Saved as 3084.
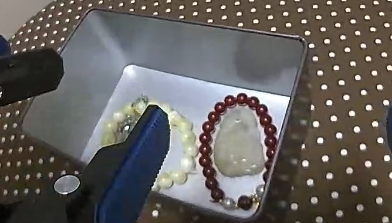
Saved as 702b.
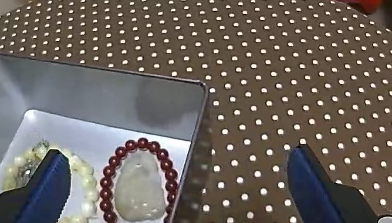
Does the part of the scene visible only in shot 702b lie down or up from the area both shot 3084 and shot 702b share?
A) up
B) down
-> A
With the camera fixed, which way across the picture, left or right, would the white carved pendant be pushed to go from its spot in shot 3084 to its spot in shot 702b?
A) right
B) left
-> B
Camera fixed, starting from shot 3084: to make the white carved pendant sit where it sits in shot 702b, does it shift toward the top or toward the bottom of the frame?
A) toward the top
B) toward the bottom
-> B
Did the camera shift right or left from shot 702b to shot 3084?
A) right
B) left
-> B
